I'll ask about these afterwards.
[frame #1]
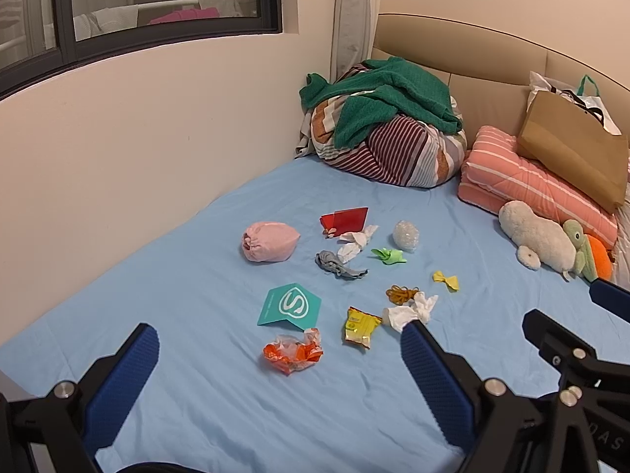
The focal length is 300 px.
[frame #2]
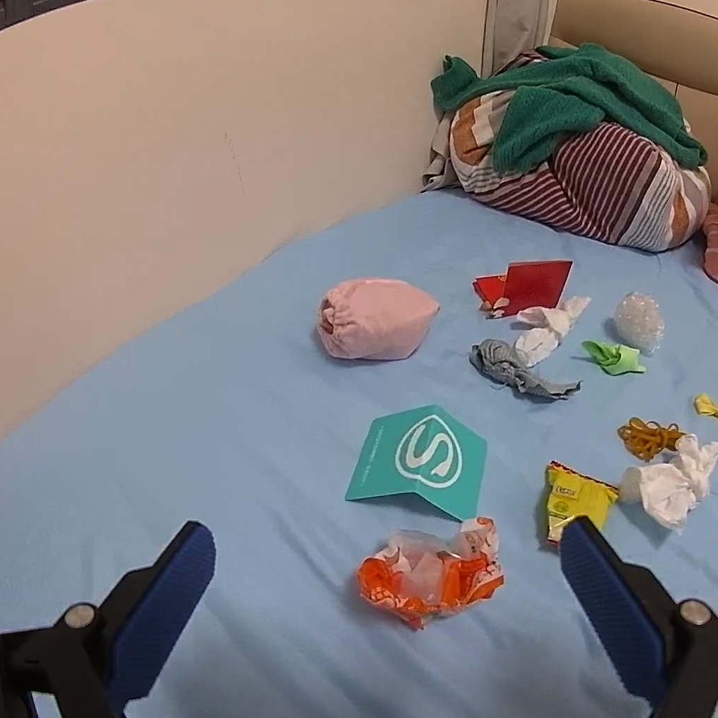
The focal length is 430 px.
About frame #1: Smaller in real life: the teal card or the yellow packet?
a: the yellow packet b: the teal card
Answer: a
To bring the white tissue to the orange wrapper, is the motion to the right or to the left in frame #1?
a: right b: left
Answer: b
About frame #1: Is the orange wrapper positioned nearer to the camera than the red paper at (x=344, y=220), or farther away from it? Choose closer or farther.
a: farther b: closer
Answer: b
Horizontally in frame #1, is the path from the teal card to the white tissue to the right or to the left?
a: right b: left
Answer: a
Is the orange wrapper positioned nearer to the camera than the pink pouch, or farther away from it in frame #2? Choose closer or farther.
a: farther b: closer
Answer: b
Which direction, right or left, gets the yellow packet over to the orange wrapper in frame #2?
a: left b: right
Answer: a
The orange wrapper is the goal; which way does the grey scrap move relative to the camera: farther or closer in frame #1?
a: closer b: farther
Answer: a
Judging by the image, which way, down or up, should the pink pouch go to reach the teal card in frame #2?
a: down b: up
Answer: a
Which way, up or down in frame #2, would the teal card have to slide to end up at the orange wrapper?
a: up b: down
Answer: b
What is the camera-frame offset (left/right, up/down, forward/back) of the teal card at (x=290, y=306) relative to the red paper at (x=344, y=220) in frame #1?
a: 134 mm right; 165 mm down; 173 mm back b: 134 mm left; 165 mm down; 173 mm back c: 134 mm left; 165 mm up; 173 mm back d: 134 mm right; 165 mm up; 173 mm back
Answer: b
